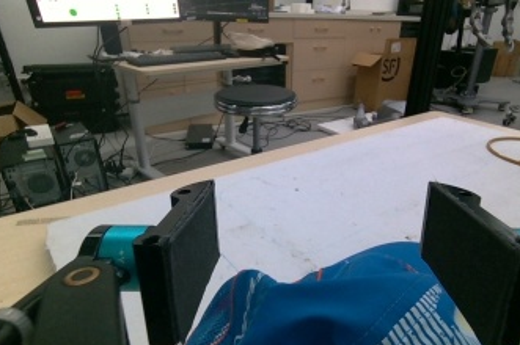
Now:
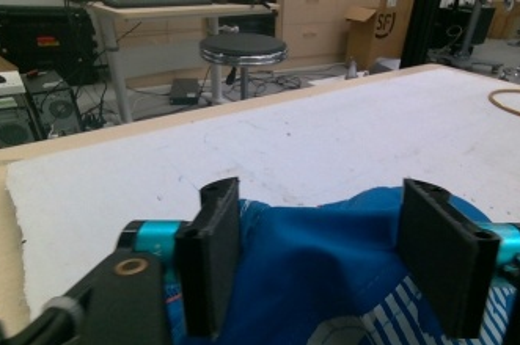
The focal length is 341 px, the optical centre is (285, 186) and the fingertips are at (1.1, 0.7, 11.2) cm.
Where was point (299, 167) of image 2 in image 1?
[306, 222]
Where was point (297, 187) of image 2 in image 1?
[304, 242]
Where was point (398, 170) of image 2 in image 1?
[398, 223]
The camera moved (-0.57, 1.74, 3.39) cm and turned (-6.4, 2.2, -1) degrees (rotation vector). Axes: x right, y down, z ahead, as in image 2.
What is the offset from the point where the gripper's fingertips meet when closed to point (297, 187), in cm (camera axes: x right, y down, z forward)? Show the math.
Match in image 1: (304, 242)
Lens distortion: small
Corrected for the turn = (304, 242) rotated by (6.4, -2.2, 1) degrees = (290, 204)
Parallax in y = 204 - 187 = 17 px
Pixels from centre = 204 - 186 = 18 px
Depth = (focal length × move down - pixels from centre × move ahead) / parallax = (341 × 1.74 - 18 × 3.39) / 17 = (593.34 - 61.02) / 17 = 532.32 / 17 = 31.3 cm
Right of the camera = (x - centre x) × depth / focal length = (297 - 285) × 31.3 / 341 = 1.1 cm
Down from the camera = (y - centre y) × depth / focal length = (187 - 186) × 31.3 / 341 = 0.1 cm
From the fingertips = (right, down, depth) - fingertips = (1.1, 0.1, 31.3) - (1.1, 0.7, 11.2) = (0.0, -0.6, 20.1) cm
Between the fingers? no
